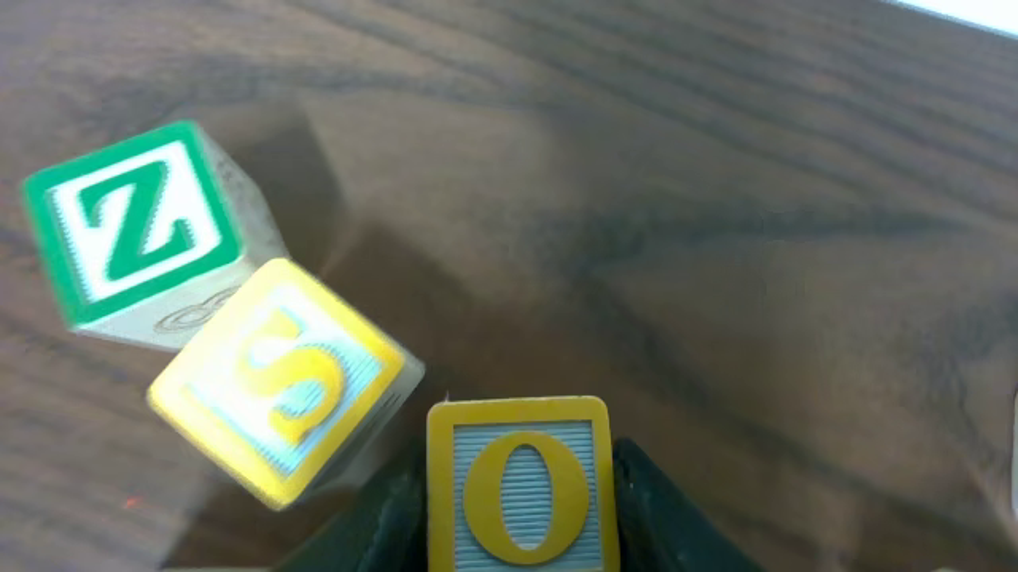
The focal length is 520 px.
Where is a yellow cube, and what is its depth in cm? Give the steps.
Position in the image: (288, 382)
Endpoints: (219, 463), (350, 306)
Apparent size = √((350 − 219)² + (463 − 306)²) = 204 px
Physical size ≈ 3.1 cm
Depth = focal length × physical size / apparent size = 520 × 3.1 / 204 = 7.9 cm
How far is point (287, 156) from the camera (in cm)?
12.4
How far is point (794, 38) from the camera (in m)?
0.142
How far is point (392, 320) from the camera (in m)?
0.116
